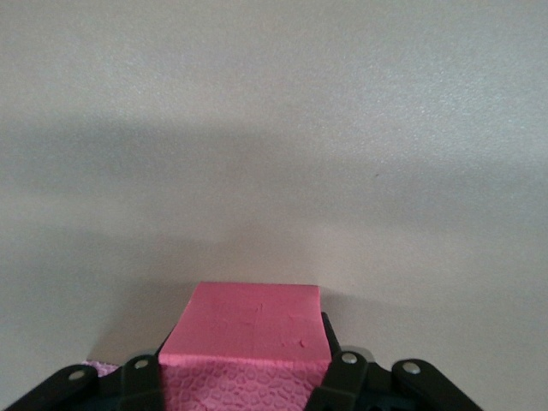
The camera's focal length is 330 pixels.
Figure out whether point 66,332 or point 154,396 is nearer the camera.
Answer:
Point 154,396.
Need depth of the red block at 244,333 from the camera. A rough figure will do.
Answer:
Approx. 12 cm.
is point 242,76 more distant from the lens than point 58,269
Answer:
Nope.
